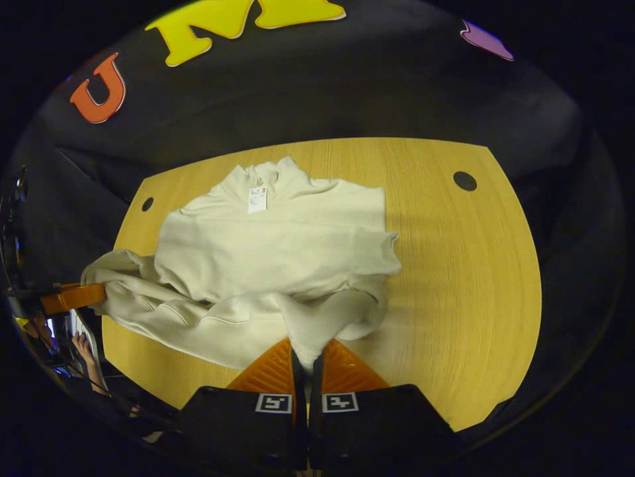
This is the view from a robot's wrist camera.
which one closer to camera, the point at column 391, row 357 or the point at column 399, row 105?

the point at column 391, row 357

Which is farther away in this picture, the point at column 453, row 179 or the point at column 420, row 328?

the point at column 453, row 179

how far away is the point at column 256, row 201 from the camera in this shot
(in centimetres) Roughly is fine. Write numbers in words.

forty-two centimetres

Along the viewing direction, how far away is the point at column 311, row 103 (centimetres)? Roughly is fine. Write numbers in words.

thirty-eight centimetres

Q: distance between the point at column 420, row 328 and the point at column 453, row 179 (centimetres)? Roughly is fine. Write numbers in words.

thirty-five centimetres

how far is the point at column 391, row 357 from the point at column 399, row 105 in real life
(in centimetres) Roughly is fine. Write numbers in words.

fifty-five centimetres

